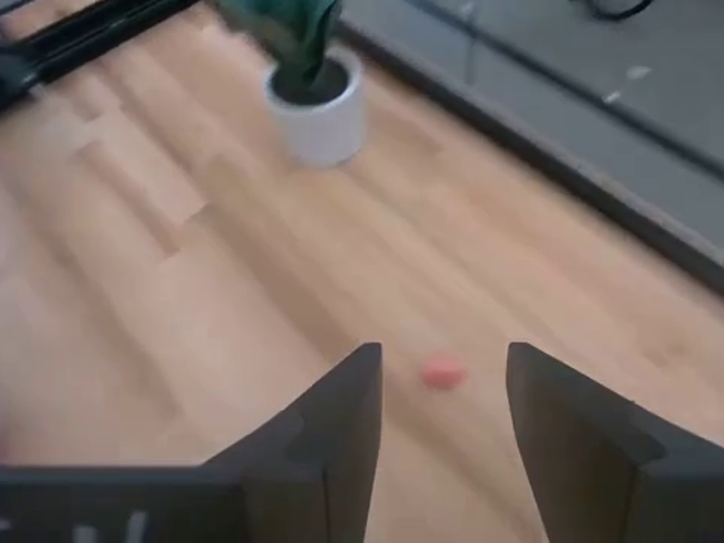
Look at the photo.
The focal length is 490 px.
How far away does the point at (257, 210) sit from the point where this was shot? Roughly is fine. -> 20 inches
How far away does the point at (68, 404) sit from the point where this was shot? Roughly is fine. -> 17 inches
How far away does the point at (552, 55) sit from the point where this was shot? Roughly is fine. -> 74 inches
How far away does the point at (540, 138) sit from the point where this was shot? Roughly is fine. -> 19 inches
